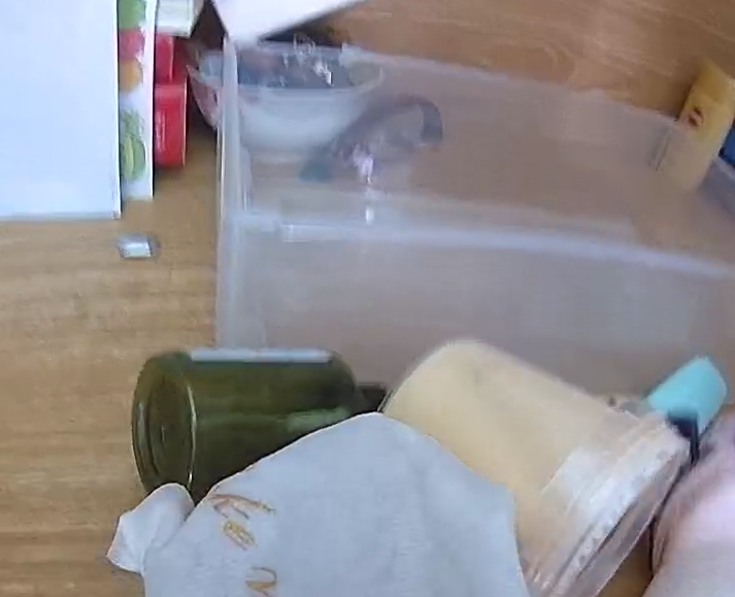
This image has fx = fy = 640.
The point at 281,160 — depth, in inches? Roughly 12.5 inches.
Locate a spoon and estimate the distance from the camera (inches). No spoon visible.
